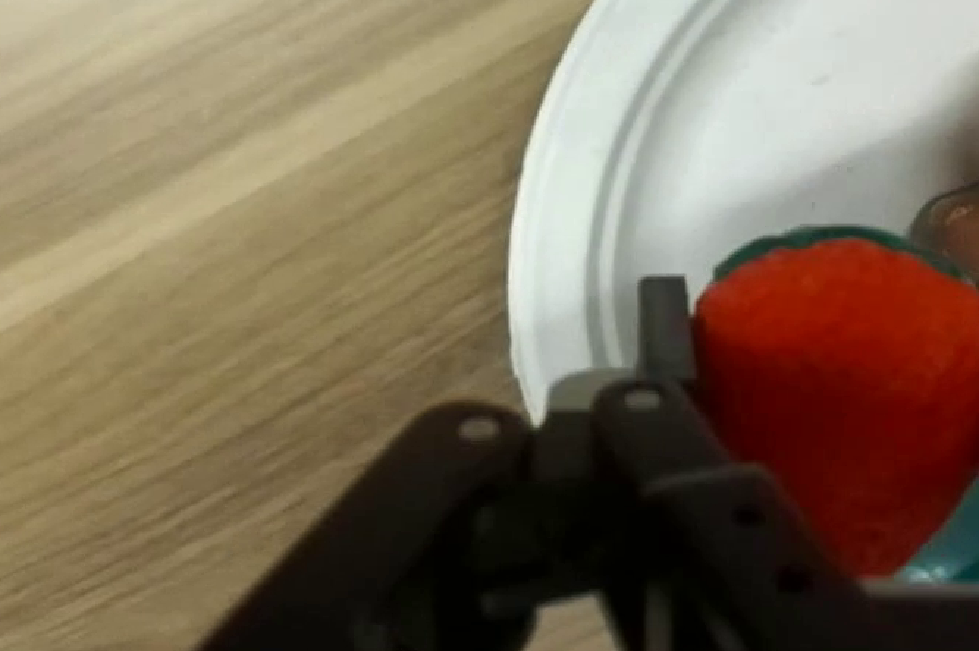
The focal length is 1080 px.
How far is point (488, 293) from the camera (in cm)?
24.4
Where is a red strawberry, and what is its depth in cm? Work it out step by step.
Location: (849, 383)
Opposite edges: (747, 260), (967, 488)
Span in pixels = sqrt((967 - 747)^2 + (488 - 260)^2) = 317 px
True span ≈ 4.4 cm
Distance from the camera = focal length * true span / span in pixels = 1080 * 4.4 / 317 = 15.0 cm
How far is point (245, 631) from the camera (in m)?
0.088
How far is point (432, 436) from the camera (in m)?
0.116
